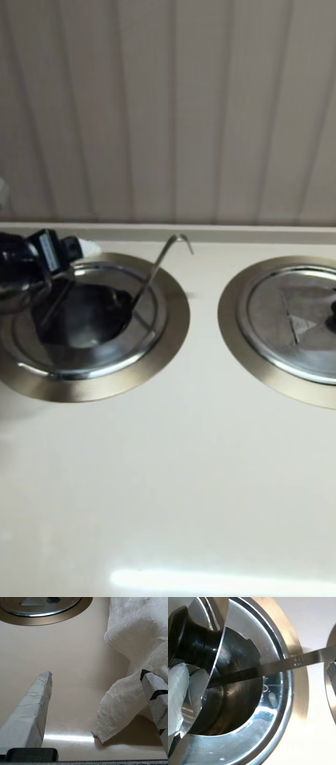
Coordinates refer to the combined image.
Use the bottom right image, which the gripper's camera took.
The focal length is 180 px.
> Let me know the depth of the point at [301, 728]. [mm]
~278 mm.
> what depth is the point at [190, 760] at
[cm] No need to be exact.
~19 cm.
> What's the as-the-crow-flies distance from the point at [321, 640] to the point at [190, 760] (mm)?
~284 mm.
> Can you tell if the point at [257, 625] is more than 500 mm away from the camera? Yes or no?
No.
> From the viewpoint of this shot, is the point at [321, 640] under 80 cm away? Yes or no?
Yes.
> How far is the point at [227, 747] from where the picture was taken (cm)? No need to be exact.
~21 cm.
